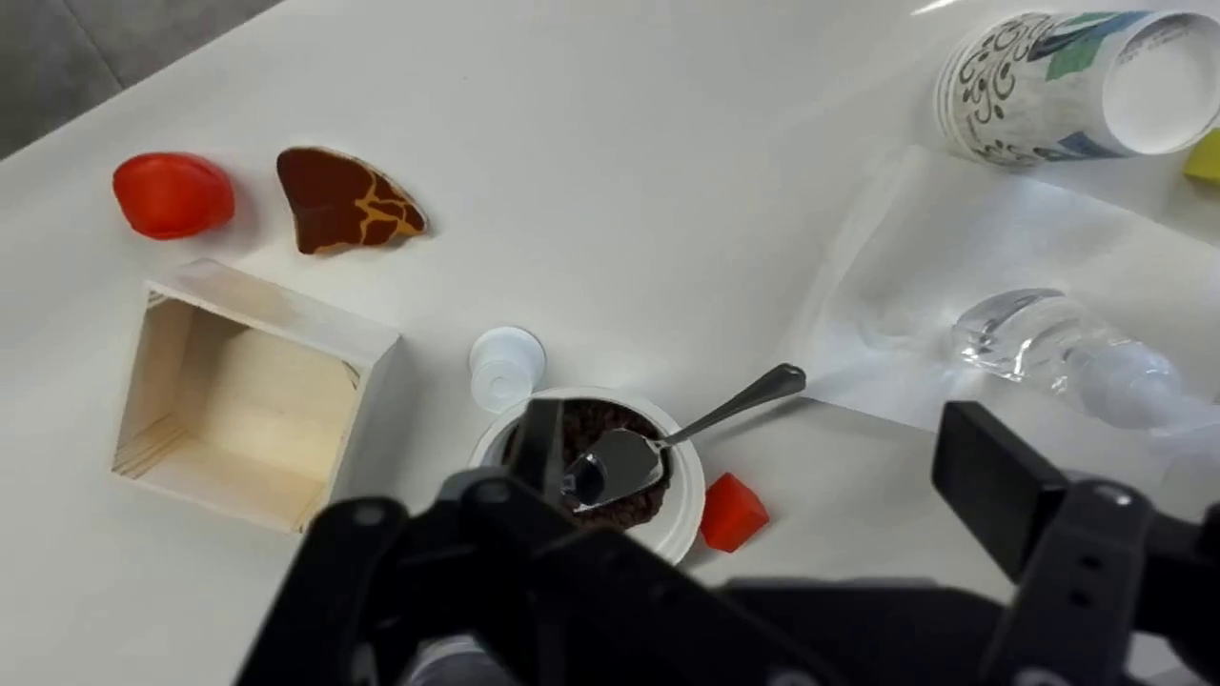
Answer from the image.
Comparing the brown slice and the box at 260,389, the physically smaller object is the brown slice.
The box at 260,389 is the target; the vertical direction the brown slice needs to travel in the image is down.
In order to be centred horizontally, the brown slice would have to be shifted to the right.
